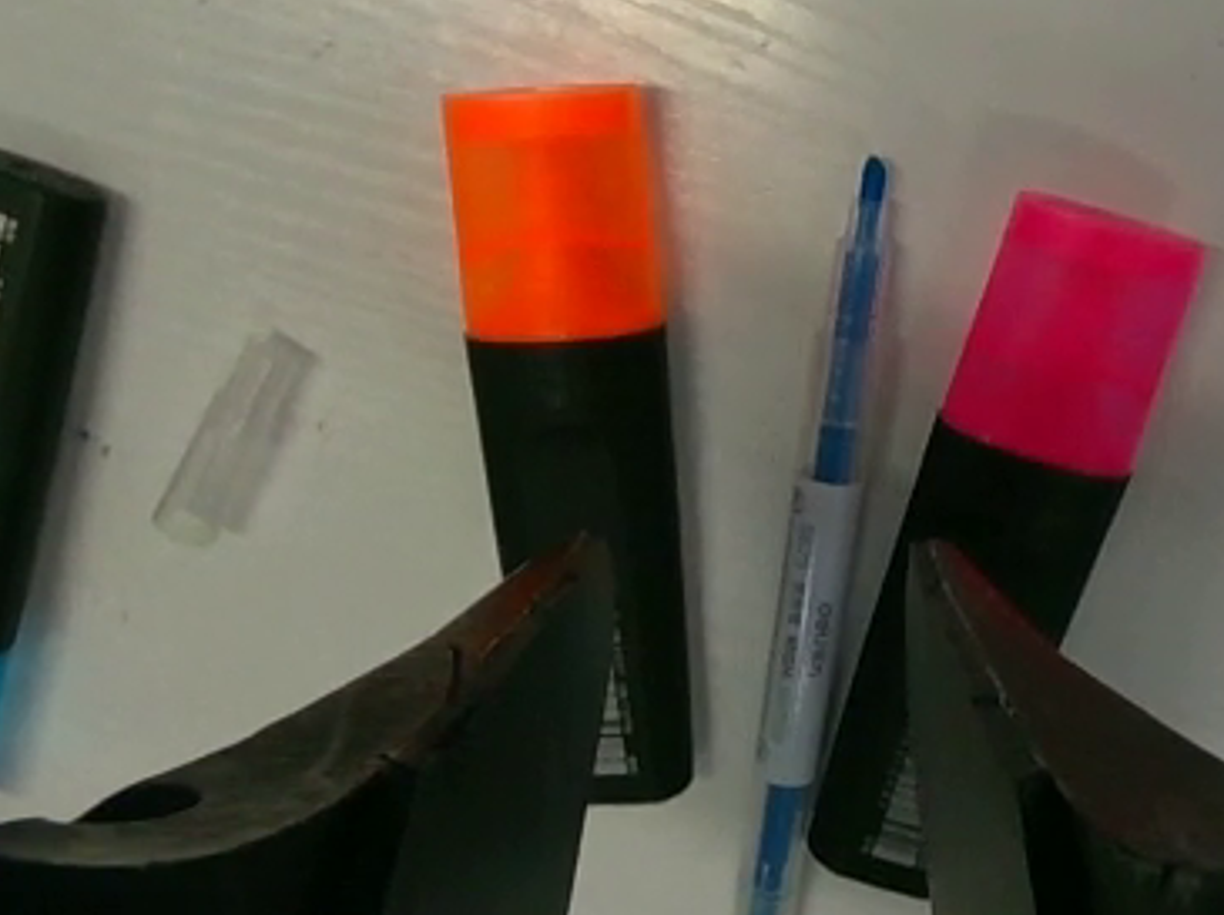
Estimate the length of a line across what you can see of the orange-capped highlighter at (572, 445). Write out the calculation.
Actual size ≈ 2.6 cm
Edges: (485, 455), (672, 434)
Apparent size = sqrt((672 - 485)^2 + (455 - 434)^2) = 188 px
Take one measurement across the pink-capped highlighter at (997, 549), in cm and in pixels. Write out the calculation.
Actual size ≈ 2.5 cm
Edges: (906, 519), (1084, 579)
Apparent size = sqrt((1084 - 906)^2 + (579 - 519)^2) = 188 px
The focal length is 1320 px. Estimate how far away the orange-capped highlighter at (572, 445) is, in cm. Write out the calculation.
Distance from the camera = focal length * actual size / apparent size = 1320 * 2.6 / 188 = 18.3 cm
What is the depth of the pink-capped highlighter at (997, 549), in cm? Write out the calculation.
Distance from the camera = focal length * actual size / apparent size = 1320 * 2.5 / 188 = 17.6 cm
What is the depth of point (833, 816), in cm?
19.7
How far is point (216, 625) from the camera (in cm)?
20.5
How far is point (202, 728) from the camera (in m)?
0.210
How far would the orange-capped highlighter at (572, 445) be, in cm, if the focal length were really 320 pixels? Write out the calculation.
Distance from the camera = focal length * actual size / apparent size = 320 * 2.6 / 188 = 4.4 cm
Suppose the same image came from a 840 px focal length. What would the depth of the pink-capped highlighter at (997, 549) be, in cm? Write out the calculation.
Distance from the camera = focal length * actual size / apparent size = 840 * 2.5 / 188 = 11.2 cm
